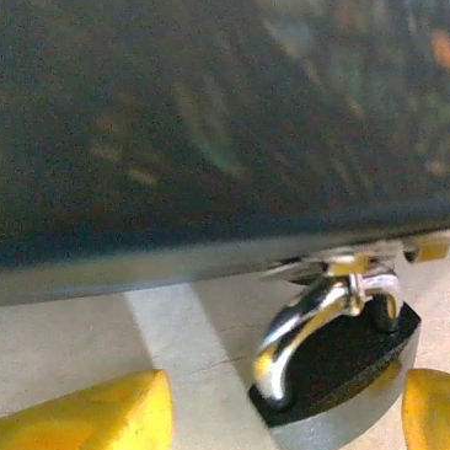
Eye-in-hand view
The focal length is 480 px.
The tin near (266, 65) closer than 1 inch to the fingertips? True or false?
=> False.
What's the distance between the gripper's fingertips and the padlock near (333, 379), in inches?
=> 0.8 inches.
